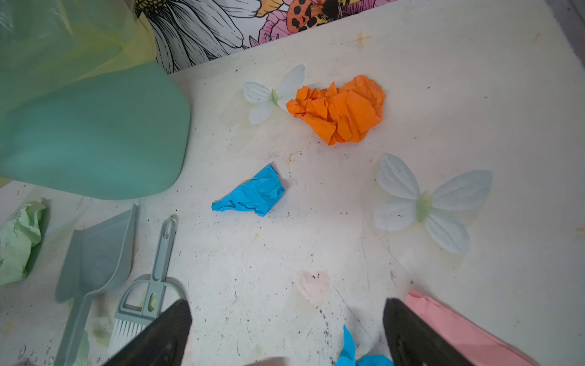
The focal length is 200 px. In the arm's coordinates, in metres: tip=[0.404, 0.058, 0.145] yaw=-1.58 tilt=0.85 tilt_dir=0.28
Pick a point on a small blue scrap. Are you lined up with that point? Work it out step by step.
Small blue scrap: at (254, 196)
Going straight down, the gripper lands at: (324, 287)
Gap right in the picture ≈ -0.082 m
Gap up in the picture ≈ 0.101 m
Picture right, in the arm's axes = (cos(yaw), sin(yaw)) = (cos(-1.58), sin(-1.58)) = (-0.009, -1.000)
Picture up, in the arm's axes = (-sin(yaw), cos(yaw)) = (1.000, -0.009)
Move = gap right · picture right + gap up · picture up = -0.082 · (-0.009, -1.000) + 0.101 · (1.000, -0.009) = (0.102, 0.081) m
New position = tip + move = (0.404, 0.058) + (0.102, 0.081) = (0.506, 0.139) m
Distance to move = √(0.102² + 0.081²) = 0.130 m
Lined up (within 0.02 m)? 0.130 ≥ 0.02, so no
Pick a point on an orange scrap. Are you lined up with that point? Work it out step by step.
Orange scrap: at (342, 112)
Going straight down, the gripper lands at: (324, 287)
Gap right in the picture ≈ 0.037 m
Gap up in the picture ≈ 0.191 m
Picture right, in the arm's axes = (cos(yaw), sin(yaw)) = (cos(-1.58), sin(-1.58)) = (-0.009, -1.000)
Picture up, in the arm's axes = (-sin(yaw), cos(yaw)) = (1.000, -0.009)
Move = gap right · picture right + gap up · picture up = 0.037 · (-0.009, -1.000) + 0.191 · (1.000, -0.009) = (0.191, -0.039) m
New position = tip + move = (0.404, 0.058) + (0.191, -0.039) = (0.595, 0.019) m
Distance to move = √(0.191² + (-0.039)²) = 0.195 m
Lined up (within 0.02 m)? 0.195 ≥ 0.02, so no
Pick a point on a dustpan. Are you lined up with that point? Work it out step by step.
Dustpan: at (98, 258)
Going straight down, the gripper lands at: (324, 287)
Gap right in the picture ≈ -0.350 m
Gap up in the picture ≈ 0.035 m
Picture right, in the arm's axes = (cos(yaw), sin(yaw)) = (cos(-1.58), sin(-1.58)) = (-0.009, -1.000)
Picture up, in the arm's axes = (-sin(yaw), cos(yaw)) = (1.000, -0.009)
Move = gap right · picture right + gap up · picture up = -0.350 · (-0.009, -1.000) + 0.035 · (1.000, -0.009) = (0.038, 0.350) m
New position = tip + move = (0.404, 0.058) + (0.038, 0.350) = (0.442, 0.408) m
Distance to move = √(0.038² + 0.350²) = 0.352 m
Lined up (within 0.02 m)? 0.352 ≥ 0.02, so no
